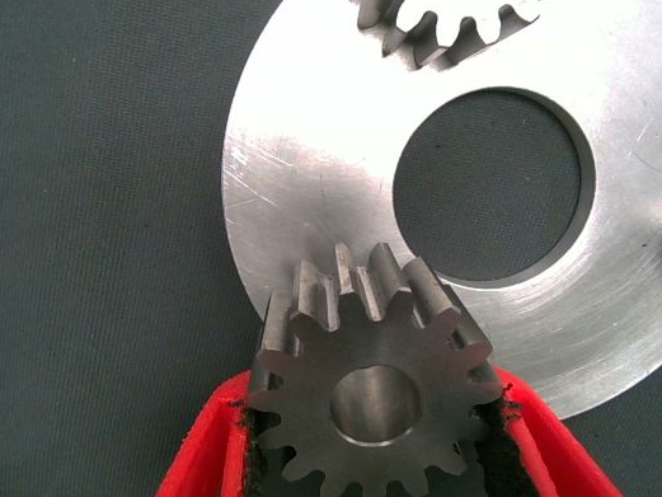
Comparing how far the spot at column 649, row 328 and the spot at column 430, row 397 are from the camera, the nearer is the spot at column 430, row 397.
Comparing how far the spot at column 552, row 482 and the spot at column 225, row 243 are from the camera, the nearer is the spot at column 552, row 482.
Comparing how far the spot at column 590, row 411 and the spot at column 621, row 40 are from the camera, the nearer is the spot at column 621, row 40.
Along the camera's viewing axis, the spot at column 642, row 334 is 11.9 cm out.
